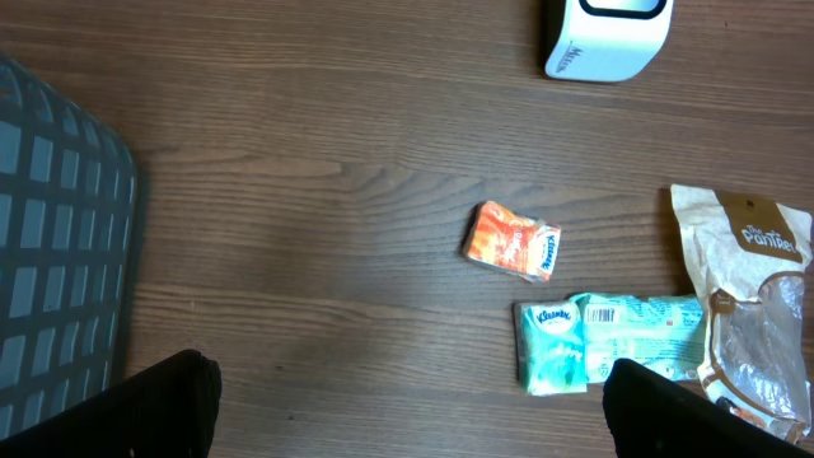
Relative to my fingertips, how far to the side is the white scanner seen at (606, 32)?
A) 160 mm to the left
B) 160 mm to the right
B)
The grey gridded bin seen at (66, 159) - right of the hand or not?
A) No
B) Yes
A)
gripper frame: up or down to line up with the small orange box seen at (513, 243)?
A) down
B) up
A)
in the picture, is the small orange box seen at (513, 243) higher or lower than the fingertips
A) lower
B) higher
B)
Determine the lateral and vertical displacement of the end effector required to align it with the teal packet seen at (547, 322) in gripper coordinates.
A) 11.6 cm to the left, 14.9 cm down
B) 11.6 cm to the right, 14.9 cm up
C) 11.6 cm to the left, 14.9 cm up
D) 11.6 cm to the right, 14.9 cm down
D)
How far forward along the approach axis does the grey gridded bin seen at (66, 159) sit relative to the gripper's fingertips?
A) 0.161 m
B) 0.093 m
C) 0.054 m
A)
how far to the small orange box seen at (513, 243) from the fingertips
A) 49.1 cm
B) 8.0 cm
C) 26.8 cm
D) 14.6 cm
C)
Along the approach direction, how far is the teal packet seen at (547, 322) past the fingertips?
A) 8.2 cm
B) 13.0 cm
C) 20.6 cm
C)
